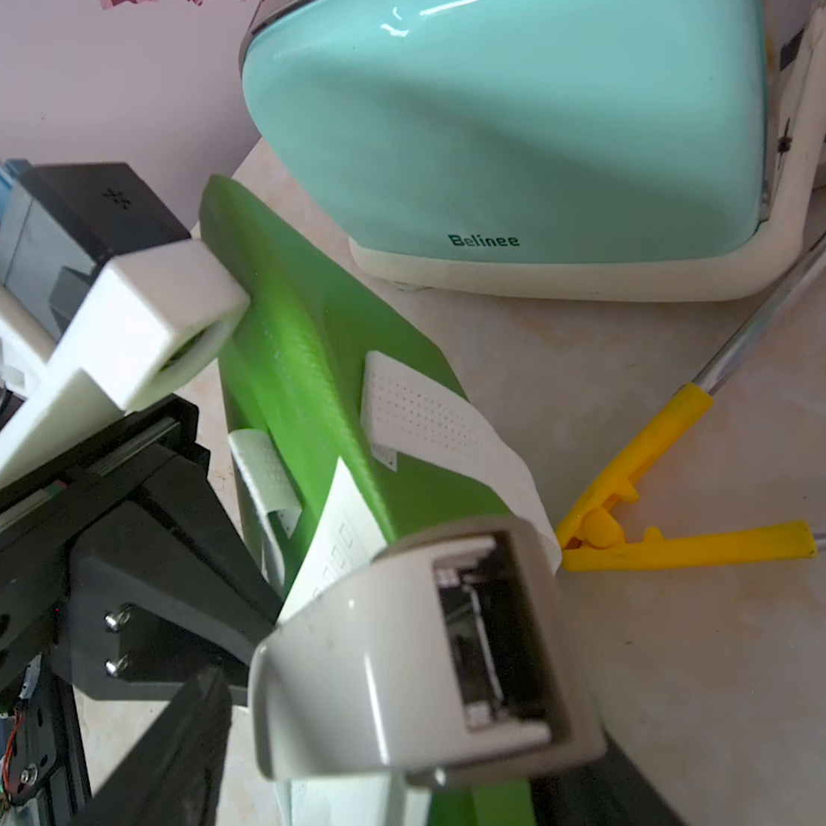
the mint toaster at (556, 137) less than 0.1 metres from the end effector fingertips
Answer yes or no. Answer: No
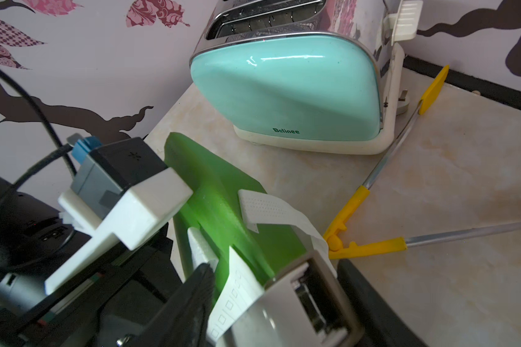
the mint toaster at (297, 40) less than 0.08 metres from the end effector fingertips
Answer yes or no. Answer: No
